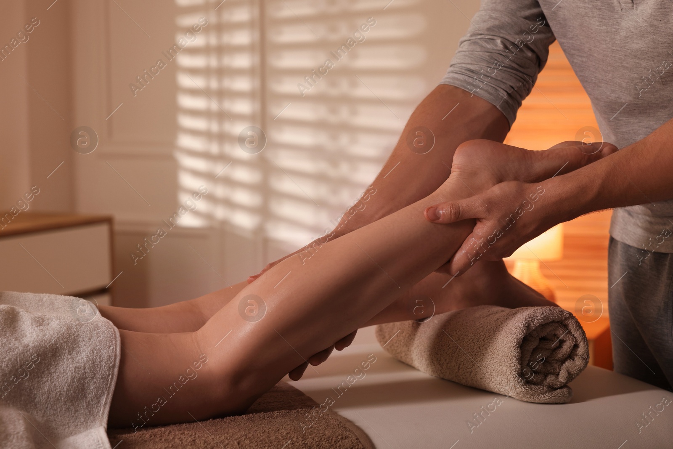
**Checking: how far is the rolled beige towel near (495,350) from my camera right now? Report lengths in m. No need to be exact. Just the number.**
1.03

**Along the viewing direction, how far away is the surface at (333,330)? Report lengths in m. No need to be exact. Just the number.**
0.97

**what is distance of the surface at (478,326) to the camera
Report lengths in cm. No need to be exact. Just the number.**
107

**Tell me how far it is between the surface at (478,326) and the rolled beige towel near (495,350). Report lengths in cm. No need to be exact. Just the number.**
5

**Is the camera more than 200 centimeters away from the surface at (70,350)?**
No.

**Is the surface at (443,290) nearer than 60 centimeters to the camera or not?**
No.

